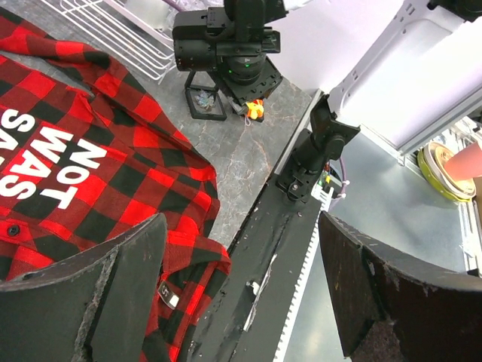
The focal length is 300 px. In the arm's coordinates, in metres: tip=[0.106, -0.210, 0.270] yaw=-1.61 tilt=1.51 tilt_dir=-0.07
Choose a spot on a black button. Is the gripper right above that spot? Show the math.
Black button: pixel (13, 230)
Going straight down, the gripper lands at: (150, 317)
Error right in the image ≈ -0.163 m
Error up in the image ≈ 0.073 m
Image right, in the arm's axes = (cos(yaw), sin(yaw)) = (cos(-1.61), sin(-1.61)) = (-0.039, -0.999)
Image up, in the arm's axes = (-sin(yaw), cos(yaw)) = (0.999, -0.039)
Move = error right × image right + error up × image up = -0.163 × (-0.039, -0.999) + 0.073 × (0.999, -0.039) = (0.079, 0.160) m
Goal = tip + move = (0.106, -0.210) + (0.079, 0.160) = (0.185, -0.050) m
Distance to move = √(0.079² + 0.160²) = 0.178 m
Lined up (within 0.02 m)? 0.178 ≥ 0.02, so no
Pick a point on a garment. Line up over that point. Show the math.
Garment: pixel (98, 162)
Going straight down, the gripper lands at: (150, 317)
Error right in the image ≈ -0.106 m
Error up in the image ≈ 0.183 m
Image right, in the arm's axes = (cos(yaw), sin(yaw)) = (cos(-1.61), sin(-1.61)) = (-0.039, -0.999)
Image up, in the arm's axes = (-sin(yaw), cos(yaw)) = (0.999, -0.039)
Move = error right × image right + error up × image up = -0.106 × (-0.039, -0.999) + 0.183 × (0.999, -0.039) = (0.187, 0.099) m
Goal = tip + move = (0.106, -0.210) + (0.187, 0.099) = (0.293, -0.111) m
Distance to move = √(0.187² + 0.099²) = 0.212 m
Lined up already (within 0.02 m)? 0.212 ≥ 0.02, so no
